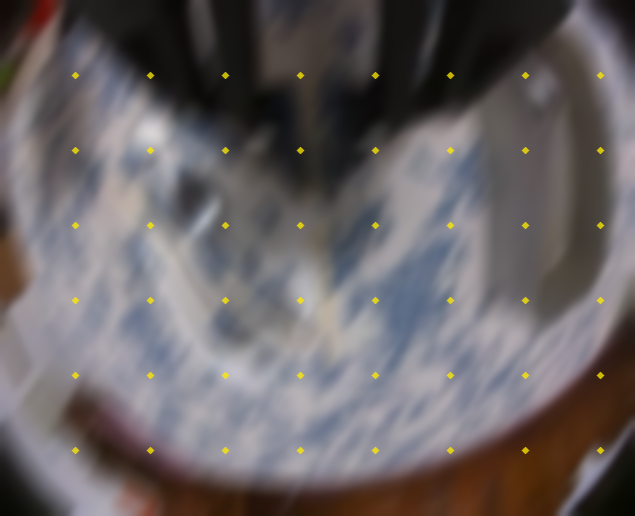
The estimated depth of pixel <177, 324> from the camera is one hundred sixty-four millimetres.
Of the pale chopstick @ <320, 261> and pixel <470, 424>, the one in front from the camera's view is the pale chopstick @ <320, 261>.
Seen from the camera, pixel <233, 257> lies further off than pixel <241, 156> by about twenty millimetres.
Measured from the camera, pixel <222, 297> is one hundred fifty-one millimetres away.
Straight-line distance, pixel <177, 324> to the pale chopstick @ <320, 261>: one hundred twenty-seven millimetres.
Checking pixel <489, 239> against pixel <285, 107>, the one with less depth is pixel <285, 107>.
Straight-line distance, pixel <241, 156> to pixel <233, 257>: sixty-one millimetres.
